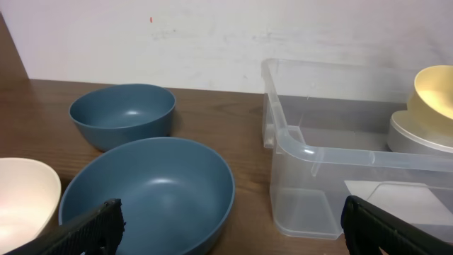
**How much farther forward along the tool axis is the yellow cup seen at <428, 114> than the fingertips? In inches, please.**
Counting only the direction the gripper points, the yellow cup seen at <428, 114> is ahead of the jaw tips by 9.3in.

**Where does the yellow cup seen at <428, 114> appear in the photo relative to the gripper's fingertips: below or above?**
In the photo, the yellow cup seen at <428, 114> is above the gripper's fingertips.

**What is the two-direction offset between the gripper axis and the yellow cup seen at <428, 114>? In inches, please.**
The sideways and vertical offset from the gripper's axis to the yellow cup seen at <428, 114> is 11.5in right and 2.2in down.

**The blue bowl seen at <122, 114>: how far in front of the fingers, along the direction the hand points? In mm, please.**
Along where the gripper points, the separation between its tips and the blue bowl seen at <122, 114> is 356mm.

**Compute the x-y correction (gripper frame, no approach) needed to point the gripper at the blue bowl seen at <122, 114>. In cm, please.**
To line the gripper up with the blue bowl seen at <122, 114> in its own frame, it should move 21.5cm left and 10.7cm down.

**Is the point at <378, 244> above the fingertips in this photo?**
No.

